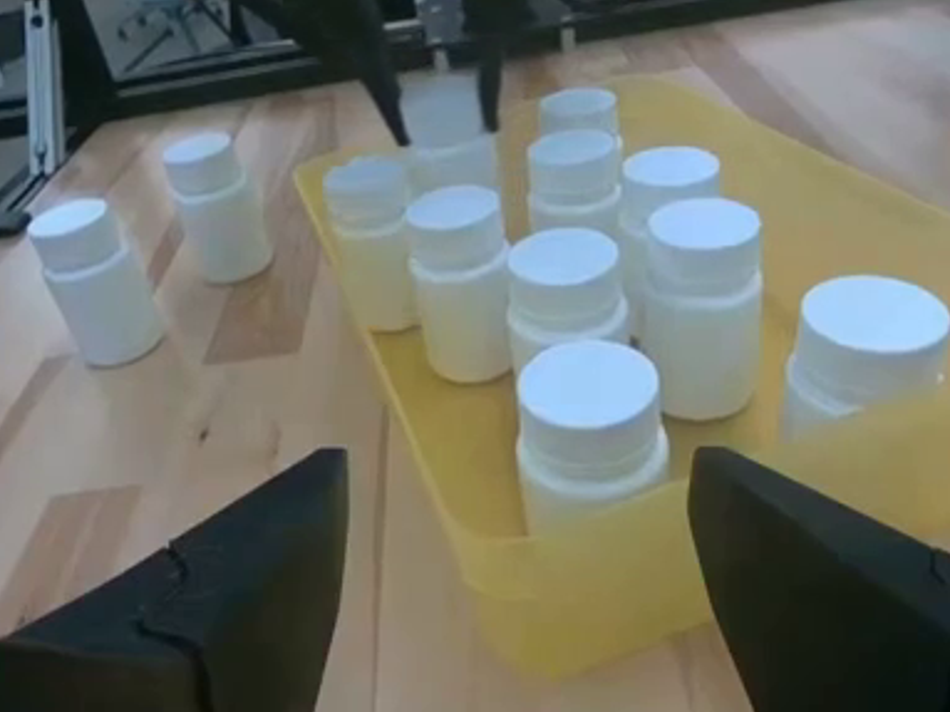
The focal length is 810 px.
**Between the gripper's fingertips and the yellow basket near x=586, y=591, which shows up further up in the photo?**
The gripper's fingertips are further up in the photo.

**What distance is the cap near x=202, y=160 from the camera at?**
0.392 metres, roughly.

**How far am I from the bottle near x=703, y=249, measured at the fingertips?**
Something like 0.163 metres.

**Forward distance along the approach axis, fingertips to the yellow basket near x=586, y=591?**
Around 0.064 metres to go.

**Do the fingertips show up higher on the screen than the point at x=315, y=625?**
Yes.

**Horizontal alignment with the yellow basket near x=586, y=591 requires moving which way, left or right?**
Right for the yellow basket near x=586, y=591.

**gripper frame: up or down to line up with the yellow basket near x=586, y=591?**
It's down.

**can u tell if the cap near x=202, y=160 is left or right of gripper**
It's left for the cap near x=202, y=160.

